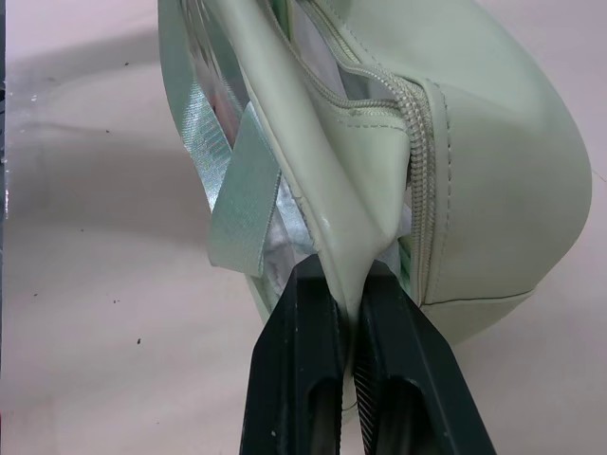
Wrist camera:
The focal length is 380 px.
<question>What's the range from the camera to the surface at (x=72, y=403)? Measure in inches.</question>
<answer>Around 7.4 inches.</answer>
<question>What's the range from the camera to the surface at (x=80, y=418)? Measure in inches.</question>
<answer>Around 7.3 inches.</answer>
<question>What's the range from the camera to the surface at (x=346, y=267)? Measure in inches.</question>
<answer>Around 2.7 inches.</answer>
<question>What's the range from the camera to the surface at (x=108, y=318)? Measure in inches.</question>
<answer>Around 8.3 inches.</answer>
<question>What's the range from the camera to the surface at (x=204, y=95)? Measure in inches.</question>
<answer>Around 6.5 inches.</answer>
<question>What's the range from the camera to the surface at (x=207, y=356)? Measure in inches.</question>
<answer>Around 7.8 inches.</answer>
